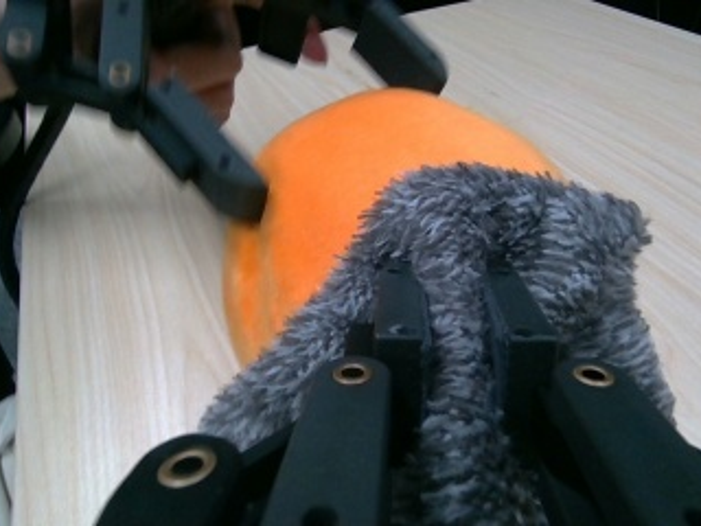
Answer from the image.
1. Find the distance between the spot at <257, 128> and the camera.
36.8 centimetres
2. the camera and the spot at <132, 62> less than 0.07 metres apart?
no
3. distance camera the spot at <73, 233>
29.1 centimetres
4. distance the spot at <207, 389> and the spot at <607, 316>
16.7 centimetres
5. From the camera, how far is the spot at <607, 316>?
8.1 centimetres
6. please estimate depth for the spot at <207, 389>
20.4 centimetres
